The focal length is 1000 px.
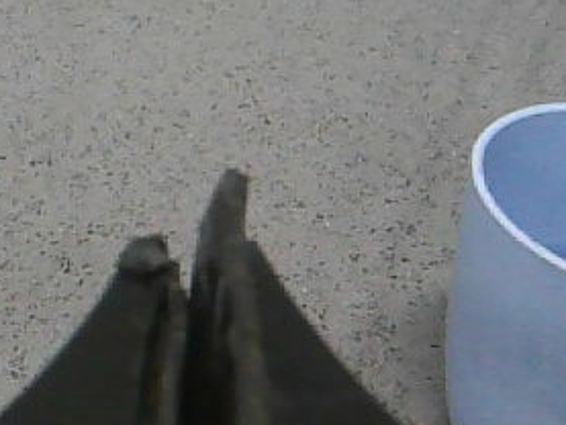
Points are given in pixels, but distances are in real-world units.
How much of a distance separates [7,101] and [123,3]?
0.345ft

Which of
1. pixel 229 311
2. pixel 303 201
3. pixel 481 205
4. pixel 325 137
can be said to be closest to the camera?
pixel 229 311

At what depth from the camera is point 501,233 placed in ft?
0.860

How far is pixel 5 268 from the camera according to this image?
375mm

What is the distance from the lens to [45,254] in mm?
383

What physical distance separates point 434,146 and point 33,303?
19.3 centimetres

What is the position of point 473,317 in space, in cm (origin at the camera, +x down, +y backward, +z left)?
(2.8, -29.0, -5.2)

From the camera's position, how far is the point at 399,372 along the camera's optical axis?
14.14 inches

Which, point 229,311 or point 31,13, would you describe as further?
point 31,13

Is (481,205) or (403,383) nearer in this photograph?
(481,205)

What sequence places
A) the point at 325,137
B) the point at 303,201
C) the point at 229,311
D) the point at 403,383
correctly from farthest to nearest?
1. the point at 325,137
2. the point at 303,201
3. the point at 403,383
4. the point at 229,311

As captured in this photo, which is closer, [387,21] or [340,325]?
[340,325]

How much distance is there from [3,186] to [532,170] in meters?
0.215

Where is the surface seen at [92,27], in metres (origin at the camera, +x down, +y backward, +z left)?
(-0.095, -0.507, 0.098)

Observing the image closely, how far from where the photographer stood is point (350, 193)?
427 mm

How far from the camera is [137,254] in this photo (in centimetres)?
11.1

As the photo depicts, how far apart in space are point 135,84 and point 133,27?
0.174ft

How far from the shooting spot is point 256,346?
89mm

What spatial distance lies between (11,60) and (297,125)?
14.4 centimetres

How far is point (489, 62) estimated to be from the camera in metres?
0.516

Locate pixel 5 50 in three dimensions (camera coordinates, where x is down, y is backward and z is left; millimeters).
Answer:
(-80, -483, 138)

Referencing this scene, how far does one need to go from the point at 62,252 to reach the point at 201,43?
16.3 cm

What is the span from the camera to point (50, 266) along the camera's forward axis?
37.8 cm
